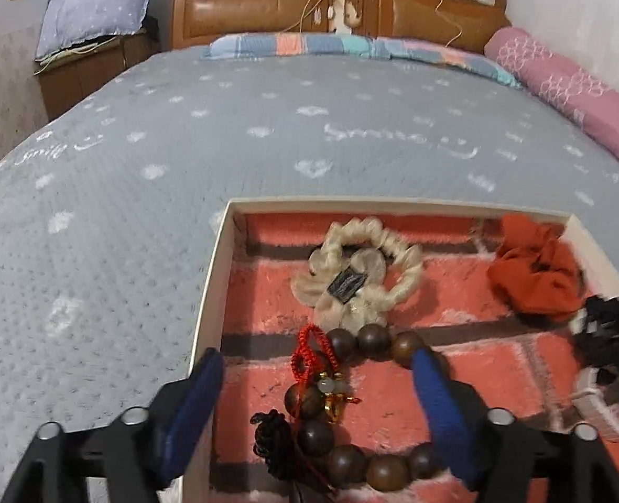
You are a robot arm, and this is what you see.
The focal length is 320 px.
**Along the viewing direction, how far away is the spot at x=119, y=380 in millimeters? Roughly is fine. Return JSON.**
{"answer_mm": 160}

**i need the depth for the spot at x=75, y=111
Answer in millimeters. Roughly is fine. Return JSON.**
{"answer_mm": 628}

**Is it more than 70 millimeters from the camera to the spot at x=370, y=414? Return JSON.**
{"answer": true}

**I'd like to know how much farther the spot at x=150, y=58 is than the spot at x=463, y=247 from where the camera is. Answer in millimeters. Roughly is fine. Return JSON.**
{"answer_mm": 938}

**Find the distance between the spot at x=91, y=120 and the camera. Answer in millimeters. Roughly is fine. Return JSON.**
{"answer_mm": 534}

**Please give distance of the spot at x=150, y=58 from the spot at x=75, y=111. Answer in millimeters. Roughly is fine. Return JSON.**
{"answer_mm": 791}

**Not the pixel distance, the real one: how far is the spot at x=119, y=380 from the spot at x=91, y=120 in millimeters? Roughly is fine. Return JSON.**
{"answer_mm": 625}

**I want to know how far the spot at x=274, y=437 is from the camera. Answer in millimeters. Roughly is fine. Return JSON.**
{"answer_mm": 126}

